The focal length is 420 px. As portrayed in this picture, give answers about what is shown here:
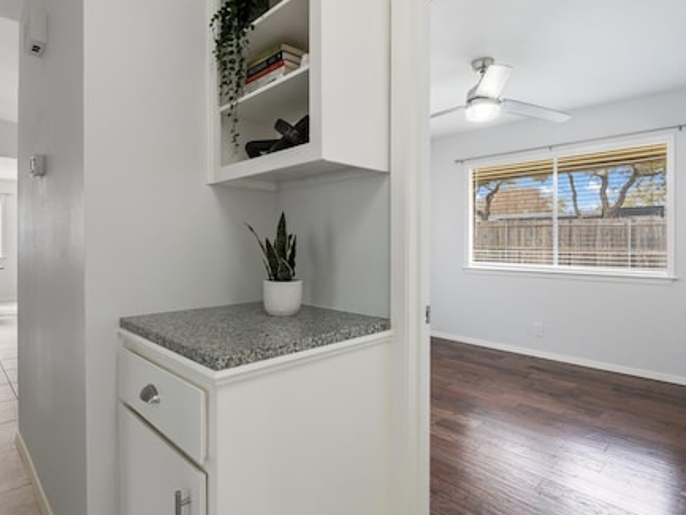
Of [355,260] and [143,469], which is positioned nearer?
[143,469]

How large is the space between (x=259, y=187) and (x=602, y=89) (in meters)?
3.25

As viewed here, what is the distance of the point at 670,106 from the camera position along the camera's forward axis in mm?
3509

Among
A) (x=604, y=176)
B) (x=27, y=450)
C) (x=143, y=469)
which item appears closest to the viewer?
(x=143, y=469)

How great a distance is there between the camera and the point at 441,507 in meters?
1.85

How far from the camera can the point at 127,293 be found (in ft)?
4.27

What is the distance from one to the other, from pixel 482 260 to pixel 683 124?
207 cm

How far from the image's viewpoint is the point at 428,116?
1.34 m

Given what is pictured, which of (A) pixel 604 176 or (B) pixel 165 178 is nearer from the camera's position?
(B) pixel 165 178

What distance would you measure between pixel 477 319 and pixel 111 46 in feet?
14.1

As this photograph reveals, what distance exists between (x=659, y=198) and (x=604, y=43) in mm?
1652

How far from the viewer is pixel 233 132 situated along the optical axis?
1523 millimetres

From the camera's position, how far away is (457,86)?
3386 millimetres

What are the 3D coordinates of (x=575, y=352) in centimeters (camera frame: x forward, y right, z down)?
(405, 216, 88)

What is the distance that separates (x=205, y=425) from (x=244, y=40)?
122cm

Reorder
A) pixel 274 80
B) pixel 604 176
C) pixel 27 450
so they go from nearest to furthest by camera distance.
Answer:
pixel 274 80 → pixel 27 450 → pixel 604 176

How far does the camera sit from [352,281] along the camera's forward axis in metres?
1.41

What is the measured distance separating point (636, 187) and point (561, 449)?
252 cm

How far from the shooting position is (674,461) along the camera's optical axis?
2.34 m

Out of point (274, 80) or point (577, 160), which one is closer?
point (274, 80)

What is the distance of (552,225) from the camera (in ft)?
13.9

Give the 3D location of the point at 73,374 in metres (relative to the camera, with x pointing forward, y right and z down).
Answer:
(1.36, -0.90, 0.39)

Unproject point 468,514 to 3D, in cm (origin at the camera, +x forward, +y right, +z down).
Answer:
(182, 51, 107)
